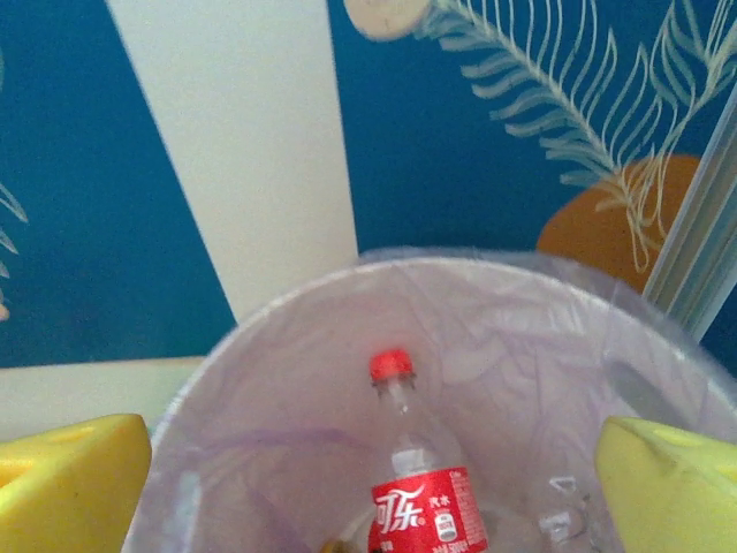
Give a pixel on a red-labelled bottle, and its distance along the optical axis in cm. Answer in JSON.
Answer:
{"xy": [420, 507], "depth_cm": 25.3}

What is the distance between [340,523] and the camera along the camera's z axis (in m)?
0.403

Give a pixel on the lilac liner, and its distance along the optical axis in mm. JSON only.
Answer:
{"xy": [289, 381], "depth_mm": 284}

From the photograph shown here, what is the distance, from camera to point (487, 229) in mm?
359

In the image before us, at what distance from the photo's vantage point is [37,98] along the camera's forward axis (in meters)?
0.287

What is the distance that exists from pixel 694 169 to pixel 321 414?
32.3 centimetres

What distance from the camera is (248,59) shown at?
27.3 centimetres

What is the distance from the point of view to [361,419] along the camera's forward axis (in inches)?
13.87

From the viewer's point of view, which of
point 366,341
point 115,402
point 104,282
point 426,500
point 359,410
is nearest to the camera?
point 426,500

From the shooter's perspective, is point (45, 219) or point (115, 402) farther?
point (115, 402)

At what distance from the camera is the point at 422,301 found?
0.291m

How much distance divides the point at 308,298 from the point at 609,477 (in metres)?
0.202

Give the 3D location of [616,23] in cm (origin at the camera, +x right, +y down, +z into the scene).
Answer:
(14.6, -14.8, 26.1)

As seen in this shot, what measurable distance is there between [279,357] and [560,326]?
16.5 cm

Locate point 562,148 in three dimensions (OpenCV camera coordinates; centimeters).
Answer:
(13.6, -8.9, 31.3)

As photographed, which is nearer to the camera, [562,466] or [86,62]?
[86,62]

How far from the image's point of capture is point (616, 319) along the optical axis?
0.771ft

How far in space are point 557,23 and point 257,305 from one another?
0.312m

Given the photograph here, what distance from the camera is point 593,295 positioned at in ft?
0.792
